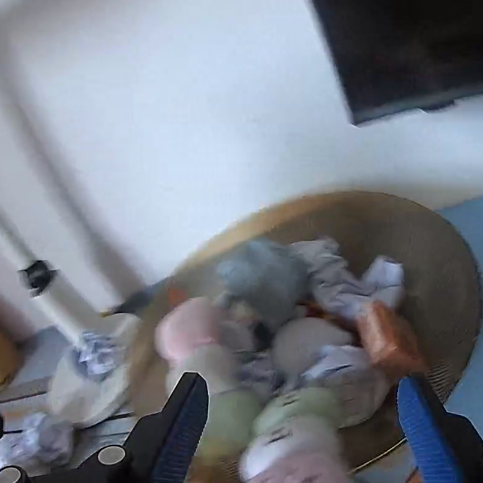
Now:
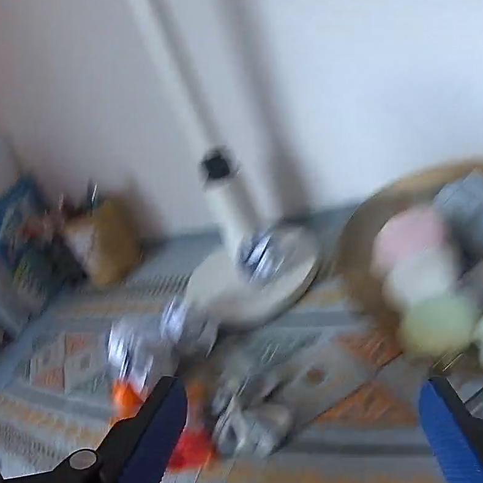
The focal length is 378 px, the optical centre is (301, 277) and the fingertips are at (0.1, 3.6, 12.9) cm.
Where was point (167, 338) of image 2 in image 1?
[30, 451]
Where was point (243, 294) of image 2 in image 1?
[88, 392]
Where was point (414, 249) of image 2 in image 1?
[186, 347]
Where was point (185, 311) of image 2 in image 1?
[38, 424]
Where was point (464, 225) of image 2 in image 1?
[254, 297]
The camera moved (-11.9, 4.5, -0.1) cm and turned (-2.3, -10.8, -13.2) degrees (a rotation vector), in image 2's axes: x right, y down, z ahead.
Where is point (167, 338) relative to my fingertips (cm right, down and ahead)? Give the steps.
Same point in image 1: (30, 451)
Lens distortion: too large to triangulate
Estimated depth: about 32.6 cm
Right of the camera: about -12.2 cm
Down from the camera: about 5.5 cm
From the fingertips = (right, down, depth) - fingertips = (-12.2, 5.5, 32.6) - (0.1, 3.6, 12.9) = (-12.3, 1.9, 19.7) cm
Between the fingers? no
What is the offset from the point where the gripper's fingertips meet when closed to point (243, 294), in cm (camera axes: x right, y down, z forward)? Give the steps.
Same point in image 1: (88, 392)
Lens distortion: too large to triangulate
Estimated depth: about 38.8 cm
Right of the camera = (x - centre x) * depth / focal length = (243 - 301) * 38.8 / 378 = -6.0 cm
Down from the camera = (y - centre y) * depth / focal length = (294 - 277) * 38.8 / 378 = 1.7 cm
From the fingertips = (right, down, depth) - fingertips = (-6.0, 1.7, 38.8) - (0.1, 3.6, 12.9) = (-6.1, -1.9, 25.9) cm
Between the fingers? no
